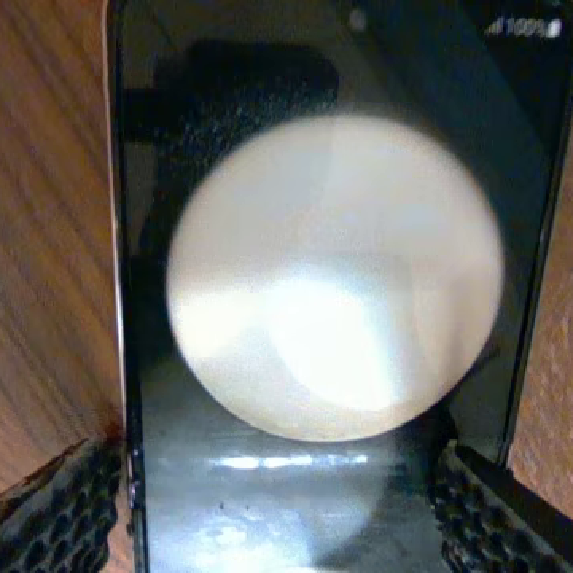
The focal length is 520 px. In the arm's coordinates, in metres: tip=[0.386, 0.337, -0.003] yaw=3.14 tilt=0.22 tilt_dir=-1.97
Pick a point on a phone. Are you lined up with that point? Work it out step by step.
Phone: pixel (255, 500)
Spot straight below the gripper: (279, 464)
Offset right in the picture ≈ -0.005 m
Offset up in the picture ≈ -0.008 m
Picture right, in the arm's axes = (cos(yaw), sin(yaw)) = (cos(3.14), sin(3.14)) = (-1.000, 0.002)
Picture up, in the arm's axes = (-sin(yaw), cos(yaw)) = (-0.002, -1.000)
Move = offset right · picture right + offset up · picture up = -0.005 · (-1.000, 0.002) + (-0.008) · (-0.002, -1.000) = (0.005, 0.008) m
Target = tip + move = (0.386, 0.337) + (0.005, 0.008) = (0.391, 0.345) m
Length of the move = √(0.005² + 0.008²) = 0.009 m
Lined up (within 0.02 m)? 0.009 < 0.02, so yes
